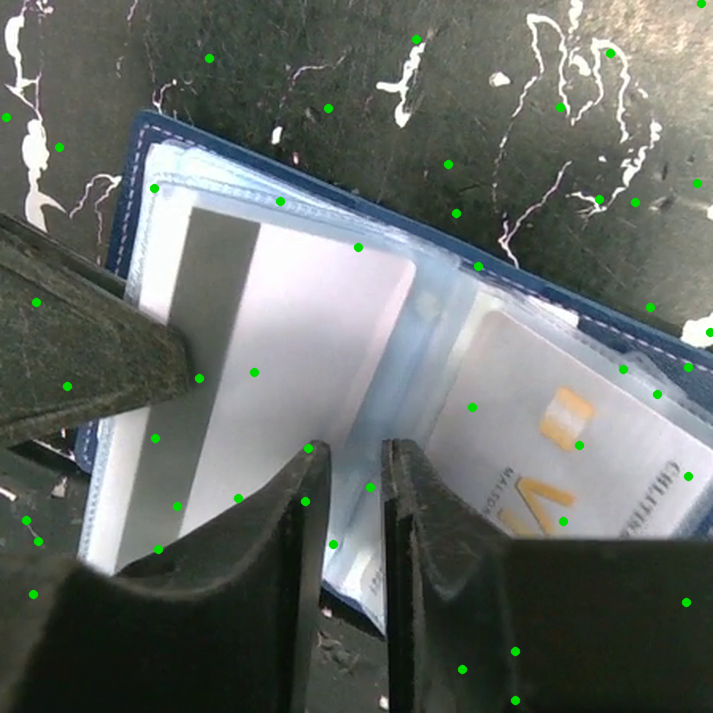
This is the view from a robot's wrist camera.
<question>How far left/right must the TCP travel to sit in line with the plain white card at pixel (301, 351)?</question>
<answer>left by 1.0 centimetres</answer>
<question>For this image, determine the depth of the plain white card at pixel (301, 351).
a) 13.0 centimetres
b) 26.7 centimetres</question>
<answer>a</answer>
